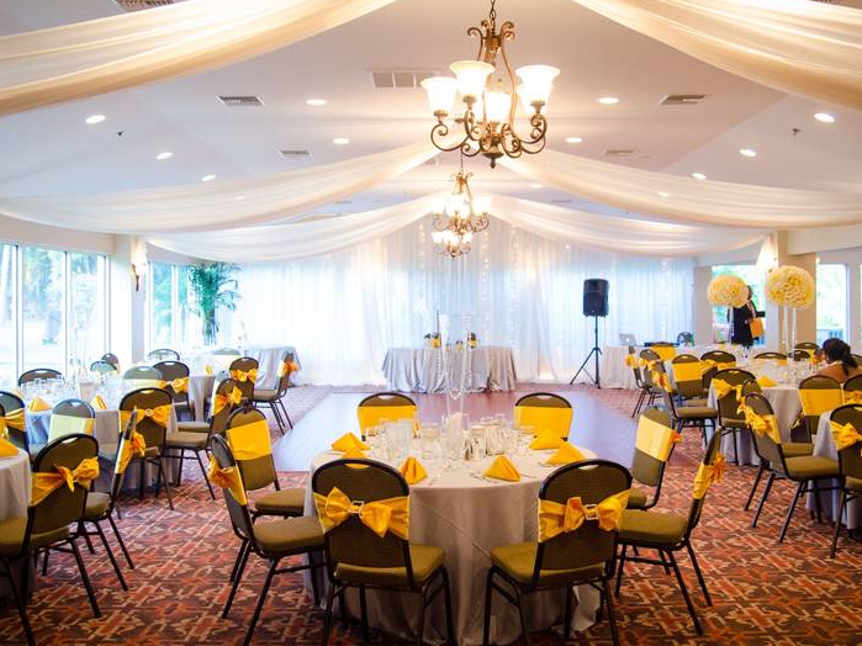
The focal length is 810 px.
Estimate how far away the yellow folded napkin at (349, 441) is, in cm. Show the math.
Opposite edges: (331, 448), (366, 446)
Actual size ~ 21.7 cm
Apparent size = sqrt((366 - 331)**2 + (448 - 446)**2) = 35 px
Depth = focal length * actual size / apparent size = 810 * 21.7 / 35 = 502.2 cm
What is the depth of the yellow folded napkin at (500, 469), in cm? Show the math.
Opposite edges: (483, 475), (521, 475)
Actual size ~ 20.3 cm
Apparent size = 521 - 483 = 38 px
Depth = focal length * actual size / apparent size = 810 * 20.3 / 38 = 432.7 cm
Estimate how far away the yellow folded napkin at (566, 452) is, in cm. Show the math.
Opposite edges: (545, 463), (585, 454)
Actual size ~ 23.6 cm
Apparent size = sqrt((585 - 545)**2 + (463 - 454)**2) = 41 px
Depth = focal length * actual size / apparent size = 810 * 23.6 / 41 = 466.2 cm
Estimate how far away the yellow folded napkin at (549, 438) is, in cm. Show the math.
Opposite edges: (530, 441), (565, 440)
Actual size ~ 22.2 cm
Apparent size = sqrt((565 - 530)**2 + (441 - 440)**2) = 35 px
Depth = focal length * actual size / apparent size = 810 * 22.2 / 35 = 513.8 cm
